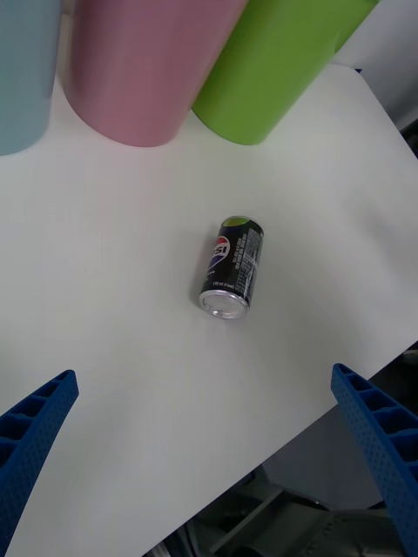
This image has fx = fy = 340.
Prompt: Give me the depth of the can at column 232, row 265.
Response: 34.5 cm

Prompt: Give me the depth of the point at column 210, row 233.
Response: 41.5 cm

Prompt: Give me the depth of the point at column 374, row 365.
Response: 45.0 cm

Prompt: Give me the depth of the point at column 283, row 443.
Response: 34.6 cm

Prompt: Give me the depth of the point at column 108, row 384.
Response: 29.5 cm

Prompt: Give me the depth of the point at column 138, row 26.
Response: 30.0 cm

